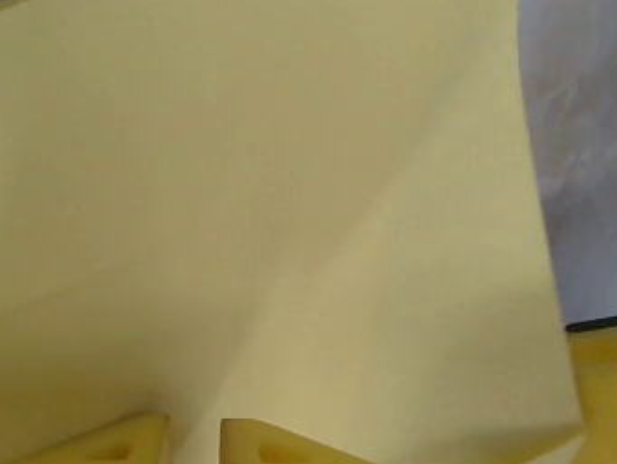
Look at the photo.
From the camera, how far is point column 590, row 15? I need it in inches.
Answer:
Roughly 6.2 inches.
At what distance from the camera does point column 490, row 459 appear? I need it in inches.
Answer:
Roughly 5.3 inches.
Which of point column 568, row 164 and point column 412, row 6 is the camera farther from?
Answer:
It's point column 568, row 164.
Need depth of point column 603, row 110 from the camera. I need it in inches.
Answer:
Point column 603, row 110 sits about 7.1 inches away.
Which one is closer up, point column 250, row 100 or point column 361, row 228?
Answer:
Point column 250, row 100 is in front.
